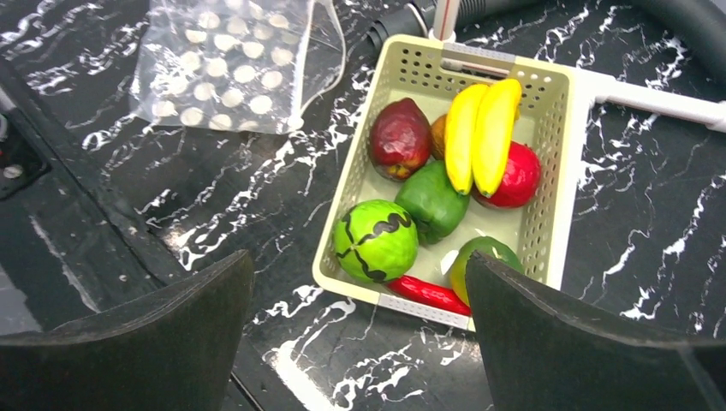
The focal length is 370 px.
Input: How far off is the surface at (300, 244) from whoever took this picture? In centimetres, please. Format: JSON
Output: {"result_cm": 43.0}
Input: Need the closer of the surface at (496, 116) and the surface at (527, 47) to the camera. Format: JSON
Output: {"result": "surface at (496, 116)"}
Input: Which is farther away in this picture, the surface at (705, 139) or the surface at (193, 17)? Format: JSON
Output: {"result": "surface at (193, 17)"}
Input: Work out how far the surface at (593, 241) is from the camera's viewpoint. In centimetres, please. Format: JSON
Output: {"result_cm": 41.8}
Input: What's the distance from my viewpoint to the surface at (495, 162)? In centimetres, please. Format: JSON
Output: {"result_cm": 35.0}
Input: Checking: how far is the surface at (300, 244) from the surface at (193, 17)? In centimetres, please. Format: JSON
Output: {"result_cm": 37.5}
